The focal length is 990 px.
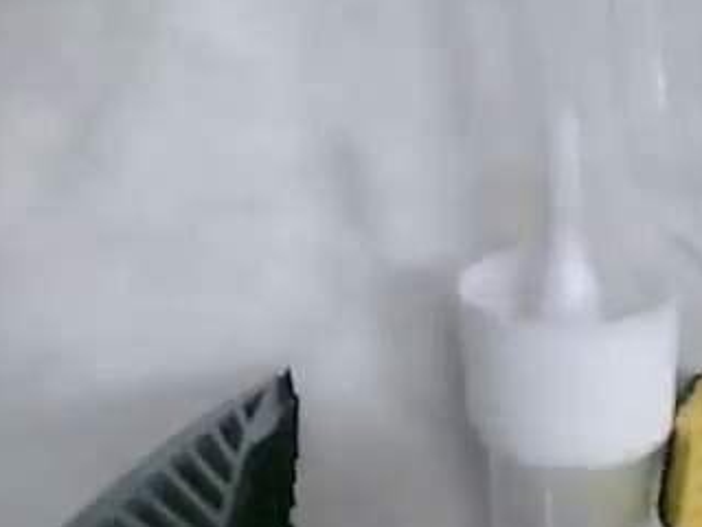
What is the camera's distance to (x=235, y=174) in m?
0.115

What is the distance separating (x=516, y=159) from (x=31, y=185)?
0.056 meters

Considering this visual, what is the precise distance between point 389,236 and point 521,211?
16 millimetres

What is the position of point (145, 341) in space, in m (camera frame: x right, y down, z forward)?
(-0.025, 0.009, 0.120)

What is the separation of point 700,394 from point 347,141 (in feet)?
0.164

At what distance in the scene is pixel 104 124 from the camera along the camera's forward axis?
4.50 inches

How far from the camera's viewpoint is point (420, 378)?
0.121 metres

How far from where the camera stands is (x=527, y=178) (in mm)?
112

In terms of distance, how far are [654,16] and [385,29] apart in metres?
0.029

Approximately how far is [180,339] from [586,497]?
0.051m

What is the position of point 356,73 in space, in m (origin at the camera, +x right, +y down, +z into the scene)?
(0.001, -0.021, 0.110)

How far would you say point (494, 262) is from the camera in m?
0.114

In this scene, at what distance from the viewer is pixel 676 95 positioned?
10.8cm

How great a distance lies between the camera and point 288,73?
0.363 ft

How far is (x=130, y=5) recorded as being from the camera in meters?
0.110

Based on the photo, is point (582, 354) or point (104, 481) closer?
point (582, 354)

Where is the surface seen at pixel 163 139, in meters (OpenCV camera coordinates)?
(-0.021, -0.014, 0.114)

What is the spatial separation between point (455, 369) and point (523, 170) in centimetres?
2.6

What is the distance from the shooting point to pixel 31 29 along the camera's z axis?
0.365ft
